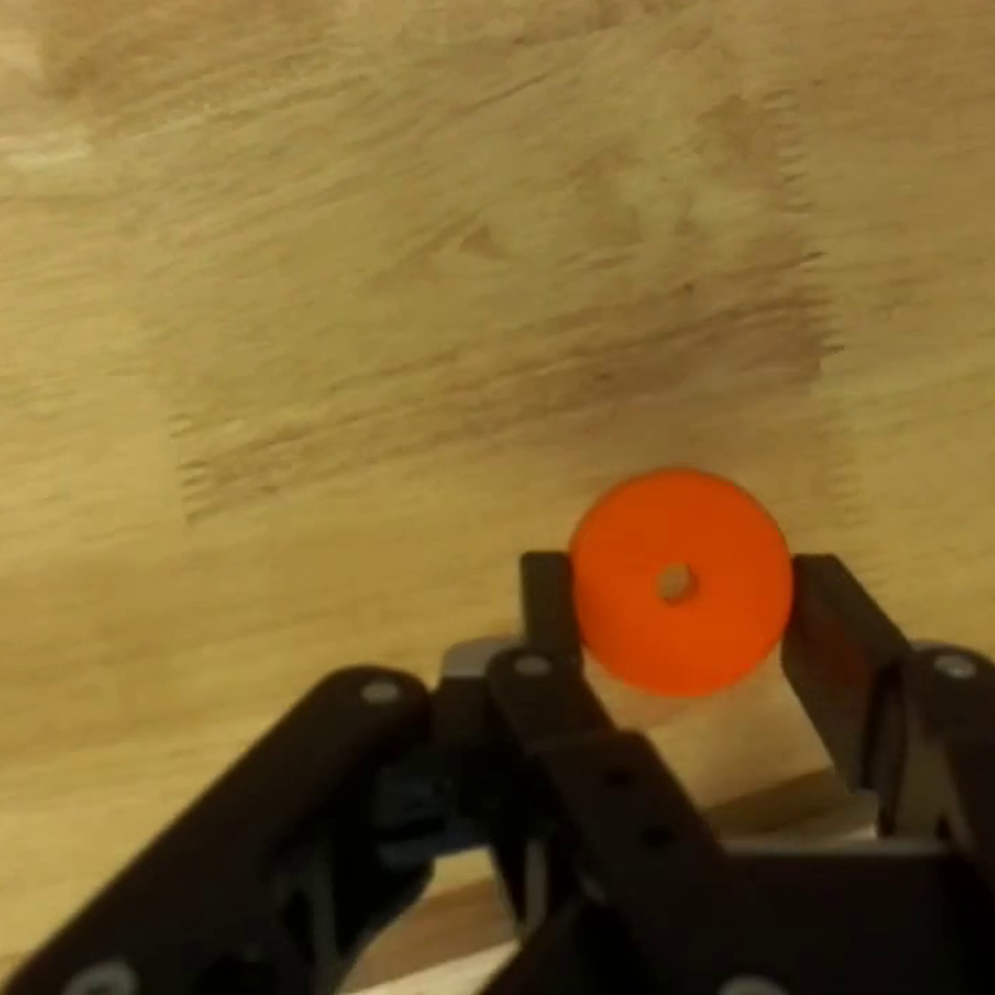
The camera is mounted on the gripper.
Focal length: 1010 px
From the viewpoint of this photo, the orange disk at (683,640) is 15.6 centimeters away.
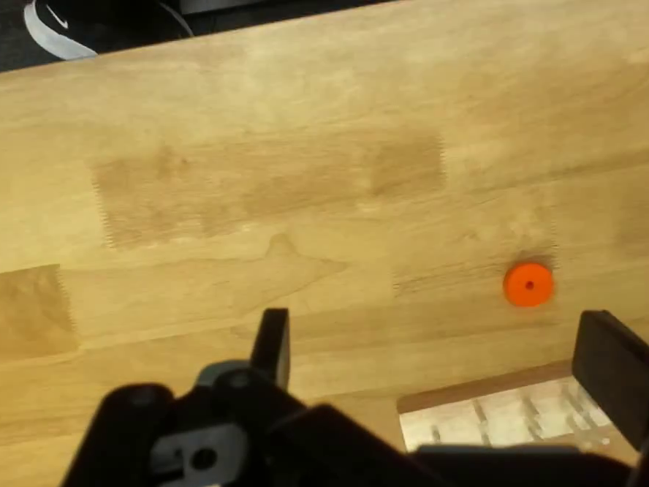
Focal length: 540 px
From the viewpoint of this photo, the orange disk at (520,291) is 43.4 centimeters away.
